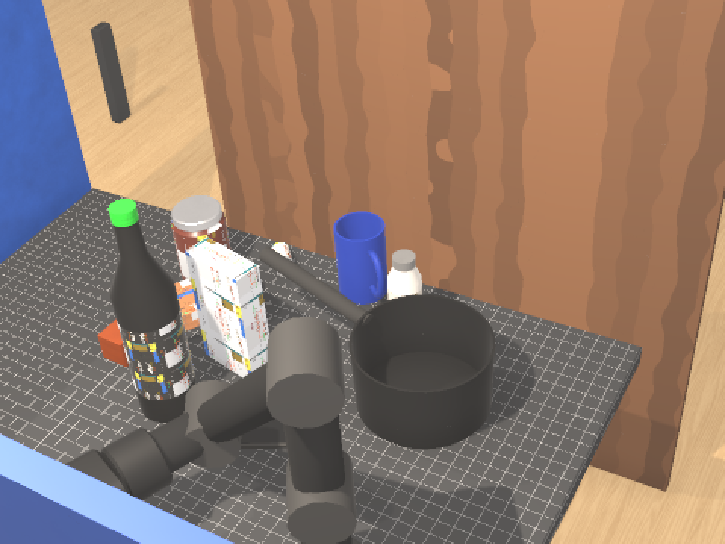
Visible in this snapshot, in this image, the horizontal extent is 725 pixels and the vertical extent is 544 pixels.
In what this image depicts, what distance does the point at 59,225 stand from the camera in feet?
5.293

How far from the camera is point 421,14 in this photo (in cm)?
160.0

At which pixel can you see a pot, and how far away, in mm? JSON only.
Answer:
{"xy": [412, 359], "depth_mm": 1322}

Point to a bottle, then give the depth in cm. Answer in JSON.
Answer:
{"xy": [149, 320], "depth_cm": 115.9}

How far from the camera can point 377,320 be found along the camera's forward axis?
1279mm

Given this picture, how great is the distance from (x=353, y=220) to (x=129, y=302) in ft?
1.242

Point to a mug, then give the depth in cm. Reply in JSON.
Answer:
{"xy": [360, 256], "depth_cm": 136.8}

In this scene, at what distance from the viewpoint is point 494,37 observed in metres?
1.564

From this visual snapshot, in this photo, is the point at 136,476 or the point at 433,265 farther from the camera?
the point at 433,265

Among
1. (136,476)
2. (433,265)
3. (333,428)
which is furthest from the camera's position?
(433,265)

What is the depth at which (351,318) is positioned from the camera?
1264 mm

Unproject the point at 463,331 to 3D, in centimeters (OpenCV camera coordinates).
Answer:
(12.5, 7.3, 128.6)

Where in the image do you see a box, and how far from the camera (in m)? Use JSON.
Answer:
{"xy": [229, 306], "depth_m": 1.243}

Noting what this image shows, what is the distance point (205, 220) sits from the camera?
1398 millimetres

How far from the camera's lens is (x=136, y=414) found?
4.188ft

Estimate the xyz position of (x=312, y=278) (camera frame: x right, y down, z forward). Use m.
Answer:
(-0.063, 0.008, 1.293)

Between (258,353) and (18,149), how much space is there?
551mm

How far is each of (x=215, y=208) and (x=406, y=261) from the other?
29.4cm

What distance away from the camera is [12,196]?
5.096 feet

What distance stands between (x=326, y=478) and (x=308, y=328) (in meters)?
0.150
